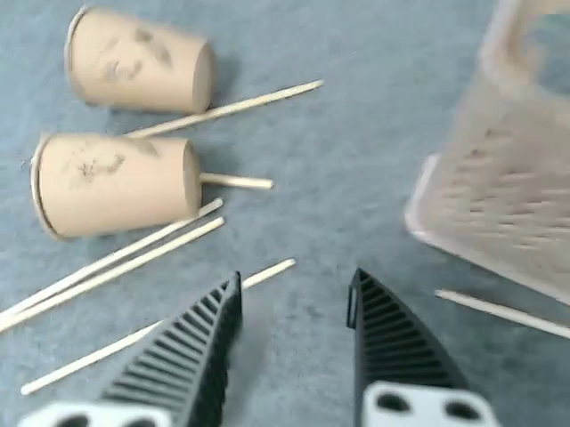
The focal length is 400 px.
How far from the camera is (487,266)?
0.24 metres

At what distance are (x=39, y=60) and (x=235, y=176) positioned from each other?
6.91 inches

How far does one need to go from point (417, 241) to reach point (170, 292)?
0.16 metres

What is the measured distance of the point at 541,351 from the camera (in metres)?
0.23

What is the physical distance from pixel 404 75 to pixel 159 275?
0.21 m

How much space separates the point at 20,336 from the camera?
255mm

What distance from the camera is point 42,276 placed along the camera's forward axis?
27.0 cm

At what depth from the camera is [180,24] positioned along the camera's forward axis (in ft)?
0.98

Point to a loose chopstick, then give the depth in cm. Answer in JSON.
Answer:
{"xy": [90, 357], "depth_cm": 24.9}

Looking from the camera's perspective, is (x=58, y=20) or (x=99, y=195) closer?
(x=99, y=195)

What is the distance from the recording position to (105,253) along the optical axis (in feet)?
0.88

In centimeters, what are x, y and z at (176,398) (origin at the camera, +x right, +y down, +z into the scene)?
(-1.9, 3.7, 7.9)

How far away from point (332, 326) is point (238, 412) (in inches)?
2.94

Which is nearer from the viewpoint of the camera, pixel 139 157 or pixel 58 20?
pixel 139 157

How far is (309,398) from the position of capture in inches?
9.49

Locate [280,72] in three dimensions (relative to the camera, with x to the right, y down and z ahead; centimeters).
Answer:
(0.3, -9.7, 28.5)

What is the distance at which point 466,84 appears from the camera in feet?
0.89

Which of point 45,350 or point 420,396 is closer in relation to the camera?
point 420,396
